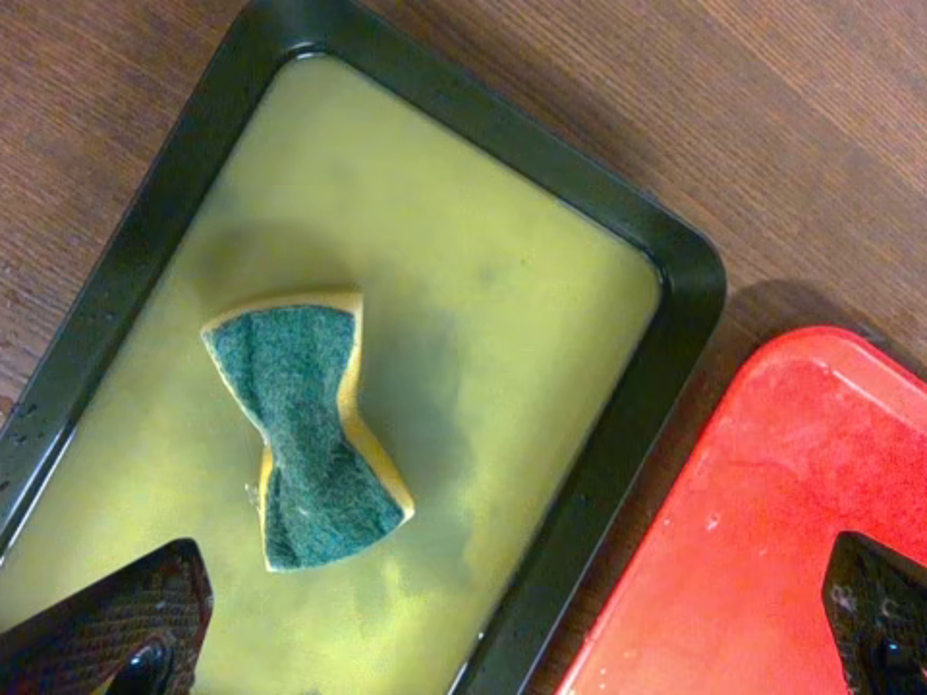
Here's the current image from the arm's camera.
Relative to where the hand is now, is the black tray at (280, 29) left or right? Left
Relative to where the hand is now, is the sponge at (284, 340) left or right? Left
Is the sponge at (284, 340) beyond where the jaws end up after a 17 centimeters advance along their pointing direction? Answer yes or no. No
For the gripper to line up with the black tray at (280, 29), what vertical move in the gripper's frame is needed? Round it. Up: 8 centimeters
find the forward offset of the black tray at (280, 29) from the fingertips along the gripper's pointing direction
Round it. 17 centimeters
